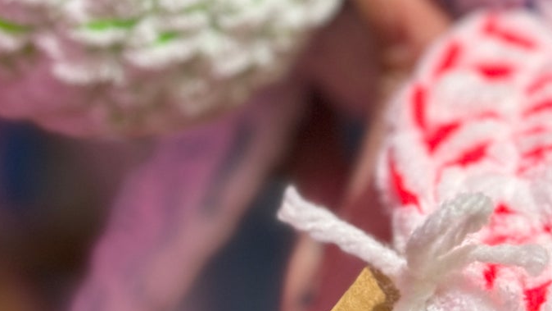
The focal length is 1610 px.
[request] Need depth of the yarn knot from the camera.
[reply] 31.9 centimetres
